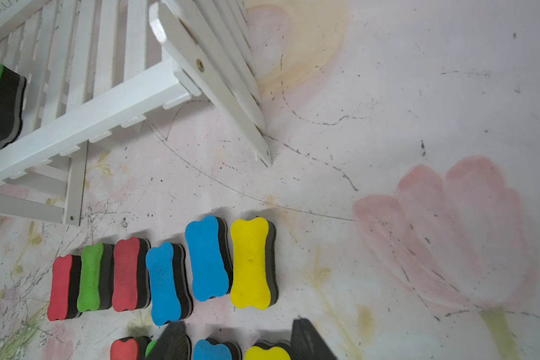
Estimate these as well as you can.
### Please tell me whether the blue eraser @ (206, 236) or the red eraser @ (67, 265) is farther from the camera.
The red eraser.

